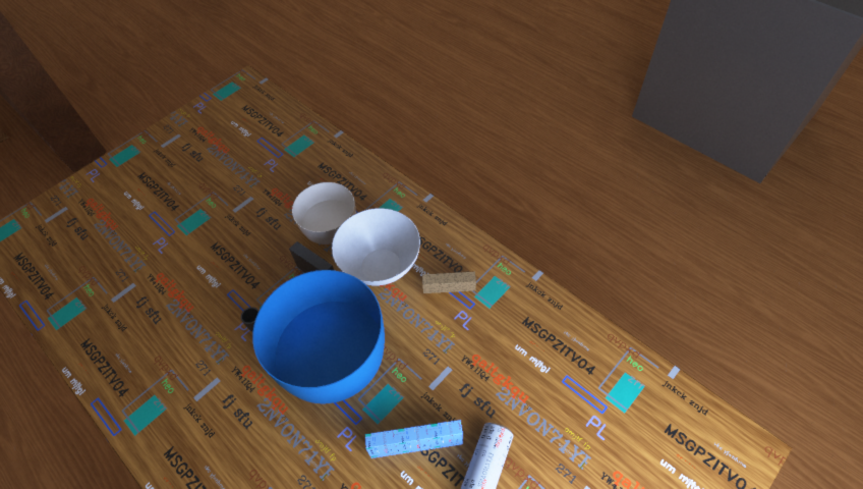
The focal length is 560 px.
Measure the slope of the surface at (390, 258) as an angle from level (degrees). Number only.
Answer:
1
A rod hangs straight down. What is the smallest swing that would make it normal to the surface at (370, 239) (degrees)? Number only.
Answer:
53
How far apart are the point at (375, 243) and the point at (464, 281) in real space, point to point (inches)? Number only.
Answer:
9
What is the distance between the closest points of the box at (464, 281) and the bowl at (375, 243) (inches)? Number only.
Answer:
1
